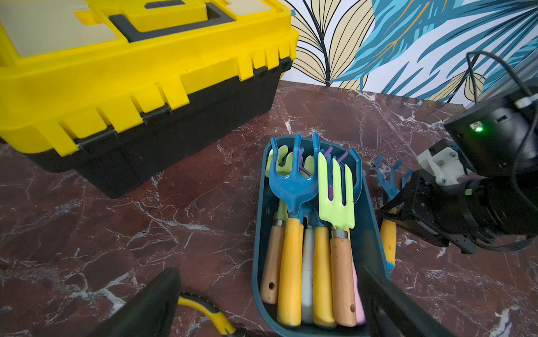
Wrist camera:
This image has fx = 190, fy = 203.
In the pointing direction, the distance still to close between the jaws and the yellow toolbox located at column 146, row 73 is 5.5 inches.
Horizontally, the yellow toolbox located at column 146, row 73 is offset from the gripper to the left.
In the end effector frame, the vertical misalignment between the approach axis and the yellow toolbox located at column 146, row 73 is 3.2 inches up.
